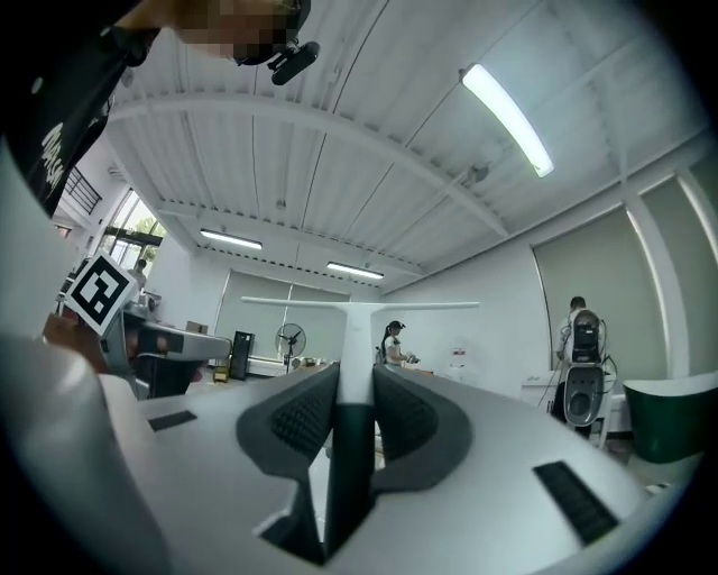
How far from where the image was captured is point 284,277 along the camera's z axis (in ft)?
13.797

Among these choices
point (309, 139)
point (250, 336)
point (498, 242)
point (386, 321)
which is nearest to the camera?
point (309, 139)

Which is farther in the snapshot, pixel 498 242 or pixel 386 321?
pixel 386 321

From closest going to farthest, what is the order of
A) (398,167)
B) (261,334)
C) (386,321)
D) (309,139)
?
(309,139) < (398,167) < (261,334) < (386,321)

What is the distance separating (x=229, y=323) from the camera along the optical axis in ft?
11.288

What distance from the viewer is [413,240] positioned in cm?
270.3

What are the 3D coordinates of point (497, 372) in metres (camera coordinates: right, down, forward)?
(1.919, 1.220, 1.832)

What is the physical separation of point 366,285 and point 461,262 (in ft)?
9.250

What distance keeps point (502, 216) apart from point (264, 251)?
440.7 cm

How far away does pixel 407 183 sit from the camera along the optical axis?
167.1cm

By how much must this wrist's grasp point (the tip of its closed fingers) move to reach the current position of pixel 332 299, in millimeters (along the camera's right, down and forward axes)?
(-763, 345, 4584)

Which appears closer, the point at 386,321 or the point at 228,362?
the point at 228,362

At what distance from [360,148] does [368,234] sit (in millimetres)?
1400

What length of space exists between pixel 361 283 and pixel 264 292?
268.9 cm

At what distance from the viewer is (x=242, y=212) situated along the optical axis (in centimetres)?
223.4

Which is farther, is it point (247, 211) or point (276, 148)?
point (247, 211)

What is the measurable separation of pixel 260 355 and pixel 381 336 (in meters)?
3.162

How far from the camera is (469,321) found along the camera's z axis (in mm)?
2460

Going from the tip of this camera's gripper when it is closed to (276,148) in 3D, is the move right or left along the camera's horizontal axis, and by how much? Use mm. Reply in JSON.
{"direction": "left", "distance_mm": 824}

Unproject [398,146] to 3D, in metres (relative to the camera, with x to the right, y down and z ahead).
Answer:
(0.337, -1.209, 1.221)

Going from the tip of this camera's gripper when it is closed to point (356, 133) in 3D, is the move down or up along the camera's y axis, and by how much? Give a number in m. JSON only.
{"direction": "up", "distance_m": 1.226}

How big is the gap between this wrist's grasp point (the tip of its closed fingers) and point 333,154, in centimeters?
188.1

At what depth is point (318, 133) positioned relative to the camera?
118.9cm

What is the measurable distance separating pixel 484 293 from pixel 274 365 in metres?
4.450

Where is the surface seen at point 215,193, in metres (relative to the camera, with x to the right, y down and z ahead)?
(-2.048, -1.298, 1.803)

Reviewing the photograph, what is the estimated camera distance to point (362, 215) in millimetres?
2246

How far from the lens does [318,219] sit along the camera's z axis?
240.0 cm
